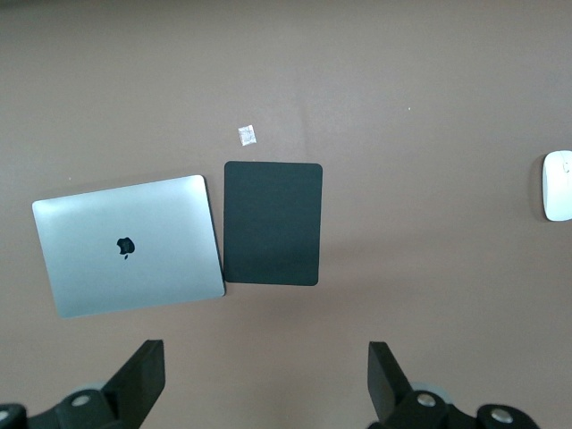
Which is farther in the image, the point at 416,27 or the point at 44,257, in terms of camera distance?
the point at 44,257

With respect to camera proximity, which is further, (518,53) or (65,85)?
(65,85)

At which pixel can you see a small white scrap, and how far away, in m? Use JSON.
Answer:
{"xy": [248, 134], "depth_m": 0.569}

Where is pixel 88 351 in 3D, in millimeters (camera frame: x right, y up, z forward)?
(-367, -243, 627)

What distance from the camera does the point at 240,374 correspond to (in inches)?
24.38

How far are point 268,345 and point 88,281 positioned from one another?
33.4cm

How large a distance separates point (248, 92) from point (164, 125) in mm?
150

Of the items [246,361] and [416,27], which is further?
[246,361]

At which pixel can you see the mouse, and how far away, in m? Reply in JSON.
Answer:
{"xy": [559, 185], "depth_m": 0.542}

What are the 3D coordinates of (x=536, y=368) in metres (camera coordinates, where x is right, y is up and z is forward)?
(0.430, -0.261, 0.595)

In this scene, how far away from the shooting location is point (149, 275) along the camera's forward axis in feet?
1.939

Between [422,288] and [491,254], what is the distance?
0.415 feet

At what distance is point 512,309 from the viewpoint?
0.585m

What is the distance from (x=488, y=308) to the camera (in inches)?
23.08

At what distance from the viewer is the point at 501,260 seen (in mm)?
575

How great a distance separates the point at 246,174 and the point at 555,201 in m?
0.499

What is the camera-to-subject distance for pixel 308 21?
543 mm

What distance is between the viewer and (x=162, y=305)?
598 millimetres

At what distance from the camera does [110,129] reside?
0.577 meters
